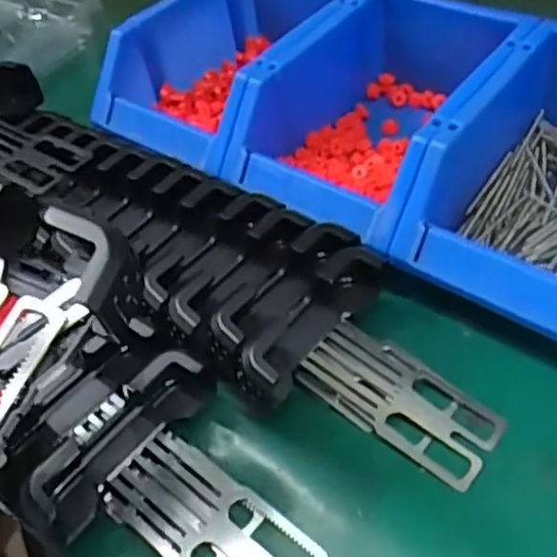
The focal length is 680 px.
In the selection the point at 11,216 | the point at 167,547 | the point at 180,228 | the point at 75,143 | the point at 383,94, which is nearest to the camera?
the point at 11,216

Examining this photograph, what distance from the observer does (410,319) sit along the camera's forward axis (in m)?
0.361

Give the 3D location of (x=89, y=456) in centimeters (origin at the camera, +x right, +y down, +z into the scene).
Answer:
(-8.5, 8.0, 31.1)

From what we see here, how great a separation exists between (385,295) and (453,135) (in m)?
0.092

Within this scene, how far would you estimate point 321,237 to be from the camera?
0.353 m

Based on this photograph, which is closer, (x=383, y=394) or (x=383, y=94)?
(x=383, y=394)

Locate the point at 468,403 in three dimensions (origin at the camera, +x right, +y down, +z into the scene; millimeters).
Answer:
(93, 61, 330)

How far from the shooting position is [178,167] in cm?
41.1

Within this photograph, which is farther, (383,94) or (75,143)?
(383,94)

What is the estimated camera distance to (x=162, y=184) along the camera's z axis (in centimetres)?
39.9

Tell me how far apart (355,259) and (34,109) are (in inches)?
11.02

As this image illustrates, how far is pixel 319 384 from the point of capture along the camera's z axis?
33.9 centimetres

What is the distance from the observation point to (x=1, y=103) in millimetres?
480

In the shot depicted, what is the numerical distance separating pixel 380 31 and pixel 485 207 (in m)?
0.151

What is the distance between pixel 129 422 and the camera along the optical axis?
1.062ft

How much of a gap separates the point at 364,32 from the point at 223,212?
17.9cm

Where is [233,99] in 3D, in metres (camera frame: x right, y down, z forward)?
(-0.026, -0.106, 0.399)

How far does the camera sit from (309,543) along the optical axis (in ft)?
0.966

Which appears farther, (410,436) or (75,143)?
(75,143)

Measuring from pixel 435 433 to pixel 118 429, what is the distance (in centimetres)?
14.9

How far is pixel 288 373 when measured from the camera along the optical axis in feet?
1.091

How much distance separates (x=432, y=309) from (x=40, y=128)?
0.287 metres

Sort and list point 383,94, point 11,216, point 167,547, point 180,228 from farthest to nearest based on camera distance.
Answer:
point 383,94 > point 180,228 > point 167,547 > point 11,216
